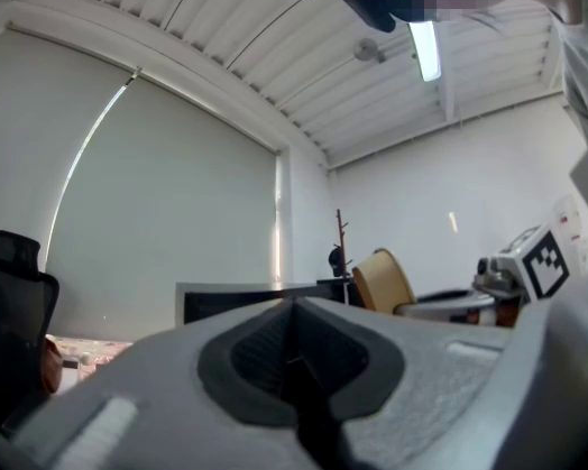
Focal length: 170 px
Query: What's the as-the-crow-flies distance from the container at (382, 280) to the point at (351, 73)?
A) 2.0 meters
B) 3.4 meters
Result: A
Query: How far does the container at (382, 280) lie from the point of view of this shot?
A) 0.1 meters
B) 0.2 meters
C) 0.3 meters
D) 0.4 meters
Result: B
Query: Would you say the point at (259, 125) is behind the point at (220, 153), depth-wise, from the camera's view?
A) No
B) Yes
Result: B
Query: Depth reading at the point at (210, 125)?
A) 0.6 meters
B) 1.2 meters
C) 0.8 meters
D) 0.4 meters
Result: B
Query: Please give distance of the point at (354, 72) from the point at (210, 125).
A) 4.5 meters
B) 2.6 meters
C) 1.5 meters
Result: C
Query: In this photo, does the point at (351, 73) lie less than 2.9 meters from the point the shot was taken from?
A) Yes
B) No
Result: A
